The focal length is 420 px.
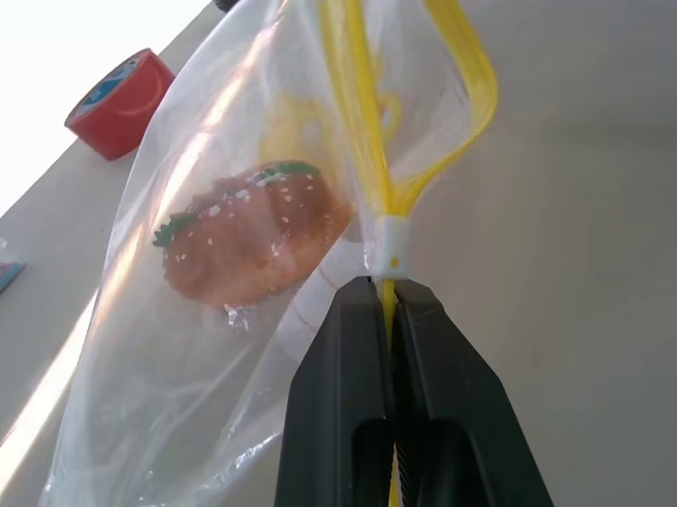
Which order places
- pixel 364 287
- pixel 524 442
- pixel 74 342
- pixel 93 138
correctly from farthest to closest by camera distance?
pixel 93 138
pixel 74 342
pixel 364 287
pixel 524 442

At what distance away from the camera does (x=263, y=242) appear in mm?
183

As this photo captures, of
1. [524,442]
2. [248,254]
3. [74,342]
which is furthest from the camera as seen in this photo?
[74,342]

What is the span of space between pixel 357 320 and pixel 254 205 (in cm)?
12.3

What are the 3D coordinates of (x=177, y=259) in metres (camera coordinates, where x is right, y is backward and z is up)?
(-0.074, -0.197, 0.000)

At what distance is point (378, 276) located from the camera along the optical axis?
8.8cm

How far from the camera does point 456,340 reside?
0.071 meters

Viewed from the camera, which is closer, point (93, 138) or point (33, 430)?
point (33, 430)

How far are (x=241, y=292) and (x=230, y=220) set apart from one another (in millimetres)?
33

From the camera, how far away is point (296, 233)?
0.179m

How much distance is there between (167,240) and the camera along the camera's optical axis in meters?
0.207

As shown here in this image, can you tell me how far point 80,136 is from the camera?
0.404 m

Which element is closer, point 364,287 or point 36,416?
point 364,287

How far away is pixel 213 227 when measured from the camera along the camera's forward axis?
19.4cm

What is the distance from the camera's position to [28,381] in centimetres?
25.2

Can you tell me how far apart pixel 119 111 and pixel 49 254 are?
0.143 metres

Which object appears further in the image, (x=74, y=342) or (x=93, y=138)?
(x=93, y=138)

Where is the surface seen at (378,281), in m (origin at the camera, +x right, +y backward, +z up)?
(0.008, -0.088, -0.005)

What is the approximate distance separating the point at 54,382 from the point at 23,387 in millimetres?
35

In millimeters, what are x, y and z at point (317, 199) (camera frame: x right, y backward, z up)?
(-8, -181, 26)

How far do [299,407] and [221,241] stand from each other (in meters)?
0.138

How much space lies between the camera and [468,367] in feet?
0.218
